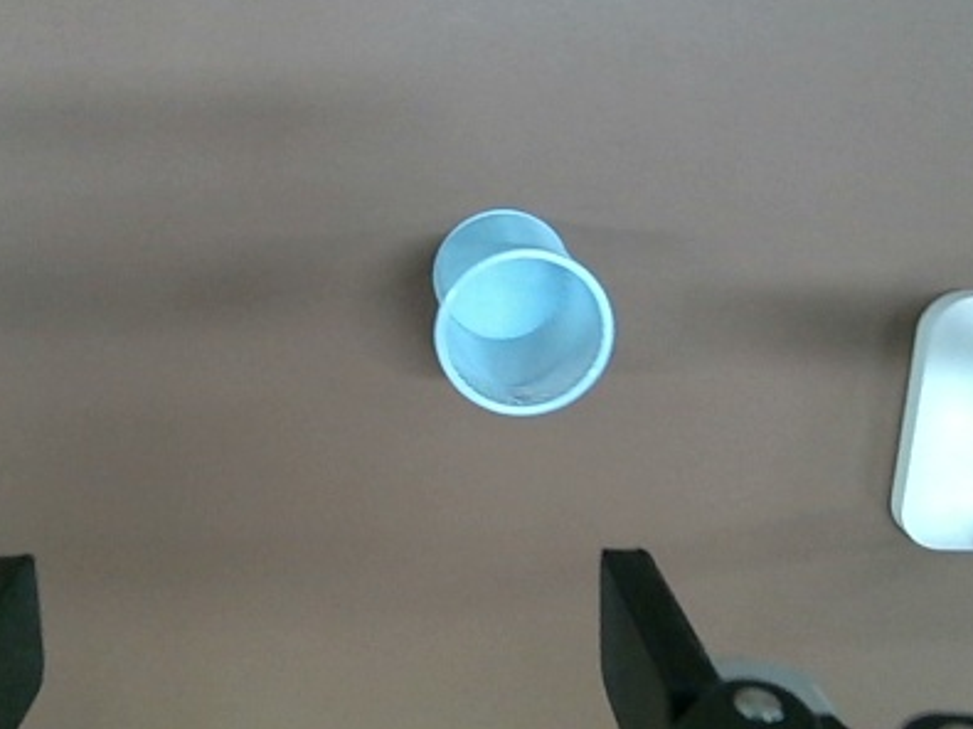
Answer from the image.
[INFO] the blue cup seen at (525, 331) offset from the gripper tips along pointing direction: 40.8 centimetres.
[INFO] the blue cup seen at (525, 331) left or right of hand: Right.
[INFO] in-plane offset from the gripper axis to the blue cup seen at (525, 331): Right: 9.9 centimetres, then down: 5.3 centimetres.
